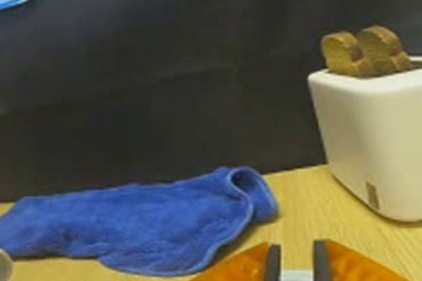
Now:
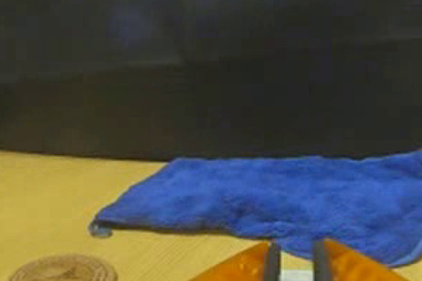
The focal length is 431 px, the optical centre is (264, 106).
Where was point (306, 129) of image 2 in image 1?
[120, 160]
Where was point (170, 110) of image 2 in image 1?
[7, 156]
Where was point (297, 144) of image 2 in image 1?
[115, 175]
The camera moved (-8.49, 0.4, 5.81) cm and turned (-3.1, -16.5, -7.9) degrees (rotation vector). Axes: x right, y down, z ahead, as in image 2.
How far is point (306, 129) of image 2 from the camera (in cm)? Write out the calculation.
Match in image 1: (120, 160)
Lens distortion: too large to triangulate
Estimated depth ≈ 50.1 cm
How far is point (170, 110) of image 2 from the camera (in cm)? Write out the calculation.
Match in image 1: (7, 156)
Lens distortion: too large to triangulate
Estimated depth ≈ 54.5 cm
